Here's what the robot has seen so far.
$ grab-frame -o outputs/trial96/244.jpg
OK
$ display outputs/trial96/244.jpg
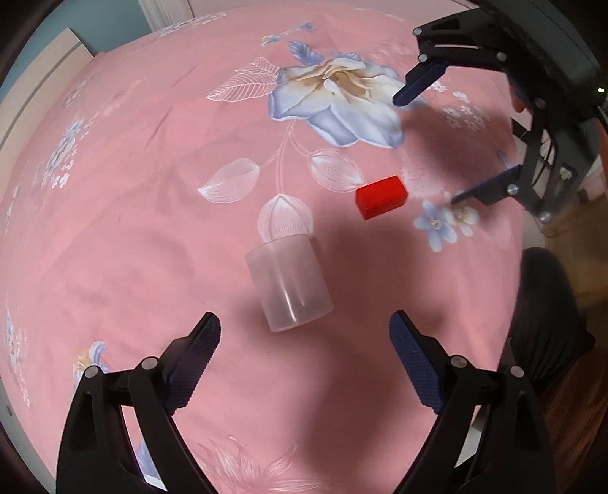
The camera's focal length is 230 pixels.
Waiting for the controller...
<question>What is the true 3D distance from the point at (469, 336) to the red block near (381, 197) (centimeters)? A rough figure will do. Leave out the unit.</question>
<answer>14</answer>
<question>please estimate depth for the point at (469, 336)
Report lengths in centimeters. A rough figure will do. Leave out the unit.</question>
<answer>16</answer>
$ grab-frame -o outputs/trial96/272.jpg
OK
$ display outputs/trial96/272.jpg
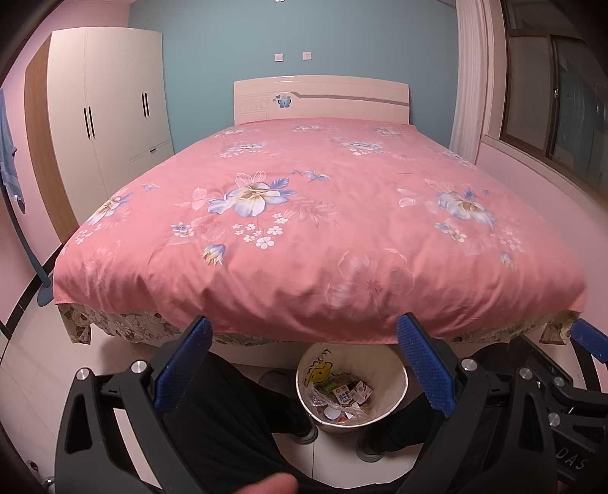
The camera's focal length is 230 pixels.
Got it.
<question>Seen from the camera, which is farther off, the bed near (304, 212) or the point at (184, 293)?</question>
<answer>bed near (304, 212)</answer>
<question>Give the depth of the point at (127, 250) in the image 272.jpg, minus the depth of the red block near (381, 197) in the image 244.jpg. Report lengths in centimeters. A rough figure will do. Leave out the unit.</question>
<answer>23</answer>
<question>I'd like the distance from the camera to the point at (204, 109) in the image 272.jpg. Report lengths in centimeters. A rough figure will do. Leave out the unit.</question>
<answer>202</answer>
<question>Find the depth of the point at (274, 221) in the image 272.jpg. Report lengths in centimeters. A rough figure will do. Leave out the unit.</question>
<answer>48</answer>
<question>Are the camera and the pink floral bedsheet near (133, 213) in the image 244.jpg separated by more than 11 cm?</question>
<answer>yes</answer>
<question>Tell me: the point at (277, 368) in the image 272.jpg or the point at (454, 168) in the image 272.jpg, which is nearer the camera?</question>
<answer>point at (277, 368) in the image 272.jpg</answer>
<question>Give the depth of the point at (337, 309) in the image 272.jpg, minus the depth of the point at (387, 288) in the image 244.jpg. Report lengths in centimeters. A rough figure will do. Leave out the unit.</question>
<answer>20</answer>
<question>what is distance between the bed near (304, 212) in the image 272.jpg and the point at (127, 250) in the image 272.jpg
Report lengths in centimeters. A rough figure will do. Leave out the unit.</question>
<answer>41</answer>
